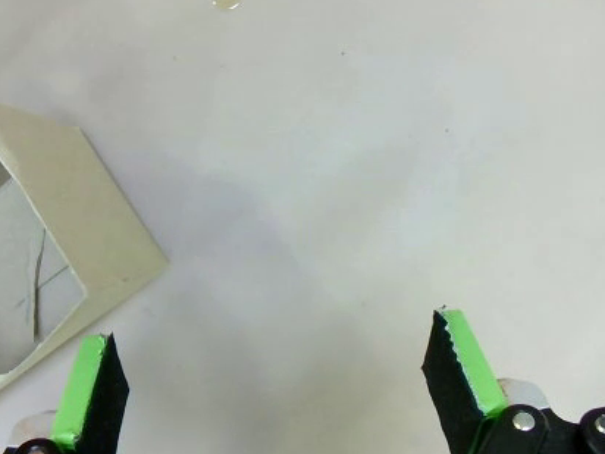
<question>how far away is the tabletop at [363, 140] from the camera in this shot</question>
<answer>Somewhere near 9.4 inches.</answer>
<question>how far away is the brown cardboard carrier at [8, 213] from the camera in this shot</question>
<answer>Somewhere near 9.7 inches.</answer>
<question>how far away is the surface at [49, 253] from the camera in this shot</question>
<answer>Somewhere near 9.6 inches.</answer>
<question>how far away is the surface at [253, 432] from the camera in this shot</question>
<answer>Somewhere near 9.4 inches.</answer>
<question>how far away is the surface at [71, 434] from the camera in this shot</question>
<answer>Somewhere near 3.7 inches.</answer>
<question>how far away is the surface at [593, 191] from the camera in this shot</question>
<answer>Somewhere near 9.2 inches.</answer>
